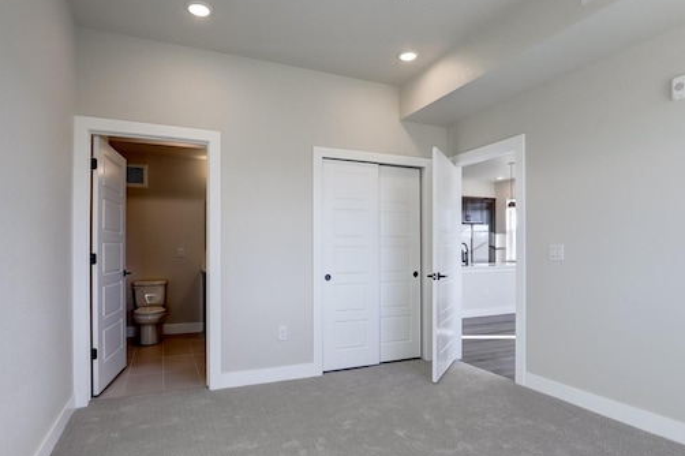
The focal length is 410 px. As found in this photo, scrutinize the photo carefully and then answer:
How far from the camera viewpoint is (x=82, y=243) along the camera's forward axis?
9.85 ft

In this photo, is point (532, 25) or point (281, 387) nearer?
point (532, 25)

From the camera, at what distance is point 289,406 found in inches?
115

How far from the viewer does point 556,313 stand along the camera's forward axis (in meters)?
3.17

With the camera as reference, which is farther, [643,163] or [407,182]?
[407,182]

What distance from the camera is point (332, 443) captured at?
2.34m

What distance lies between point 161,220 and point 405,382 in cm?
398

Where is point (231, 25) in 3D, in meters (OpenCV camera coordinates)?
(-0.80, -1.44, 3.05)

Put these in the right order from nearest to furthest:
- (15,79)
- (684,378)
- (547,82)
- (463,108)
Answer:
1. (15,79)
2. (684,378)
3. (547,82)
4. (463,108)

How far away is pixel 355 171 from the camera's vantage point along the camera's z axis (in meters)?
3.96

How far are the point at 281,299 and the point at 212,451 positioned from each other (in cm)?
146

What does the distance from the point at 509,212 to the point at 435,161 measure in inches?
204

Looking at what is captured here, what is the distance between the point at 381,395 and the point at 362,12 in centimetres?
276

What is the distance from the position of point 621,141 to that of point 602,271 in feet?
2.89

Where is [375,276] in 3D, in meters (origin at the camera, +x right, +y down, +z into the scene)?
(0.33, 0.48, 4.02)

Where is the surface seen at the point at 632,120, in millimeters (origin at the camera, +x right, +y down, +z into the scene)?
(1881, -690, 2705)

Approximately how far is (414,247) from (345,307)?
0.95 meters

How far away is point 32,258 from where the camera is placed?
2051 mm

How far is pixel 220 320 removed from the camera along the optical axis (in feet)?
10.9

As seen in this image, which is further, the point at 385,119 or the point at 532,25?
the point at 385,119

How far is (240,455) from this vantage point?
221 centimetres

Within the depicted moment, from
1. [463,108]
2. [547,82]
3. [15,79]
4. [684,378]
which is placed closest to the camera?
[15,79]

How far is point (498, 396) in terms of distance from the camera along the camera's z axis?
310 cm
